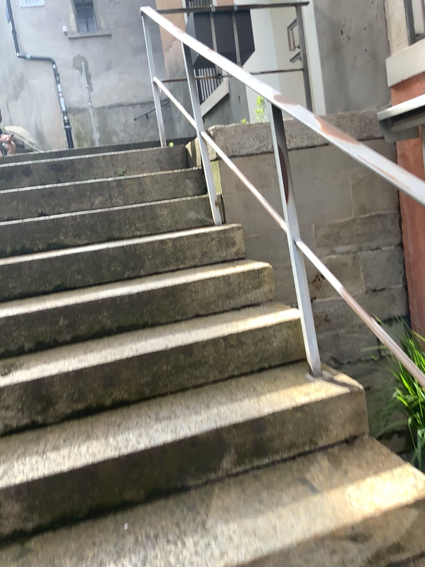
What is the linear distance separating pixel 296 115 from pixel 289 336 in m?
0.82

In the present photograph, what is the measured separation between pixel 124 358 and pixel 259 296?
71 cm

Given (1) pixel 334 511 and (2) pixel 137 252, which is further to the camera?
(2) pixel 137 252

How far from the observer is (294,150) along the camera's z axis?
266cm

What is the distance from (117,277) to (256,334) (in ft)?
2.47

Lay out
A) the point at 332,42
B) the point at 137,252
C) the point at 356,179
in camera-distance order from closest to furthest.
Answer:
the point at 137,252 → the point at 356,179 → the point at 332,42

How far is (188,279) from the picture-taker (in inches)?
78.8

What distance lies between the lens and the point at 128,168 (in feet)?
10.0

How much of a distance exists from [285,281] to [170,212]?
742 millimetres

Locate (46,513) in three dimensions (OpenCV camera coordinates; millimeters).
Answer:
(-440, 630, 1253)

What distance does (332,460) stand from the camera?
1.41 metres

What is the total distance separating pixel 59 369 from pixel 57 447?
0.87 ft

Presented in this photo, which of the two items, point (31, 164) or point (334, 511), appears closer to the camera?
point (334, 511)

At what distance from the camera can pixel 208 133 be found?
8.37 feet

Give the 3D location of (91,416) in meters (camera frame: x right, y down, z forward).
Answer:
(-0.39, 0.45, 1.53)

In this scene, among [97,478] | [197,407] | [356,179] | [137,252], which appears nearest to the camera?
[97,478]

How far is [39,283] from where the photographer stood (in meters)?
2.05

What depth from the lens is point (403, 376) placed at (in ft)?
6.05

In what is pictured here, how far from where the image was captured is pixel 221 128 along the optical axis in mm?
2555

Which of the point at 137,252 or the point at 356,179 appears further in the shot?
the point at 356,179

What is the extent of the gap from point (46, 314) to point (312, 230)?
1.58 meters

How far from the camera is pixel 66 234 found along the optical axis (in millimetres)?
2326

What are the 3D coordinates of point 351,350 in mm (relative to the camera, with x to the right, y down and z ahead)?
(824, 426, 2758)
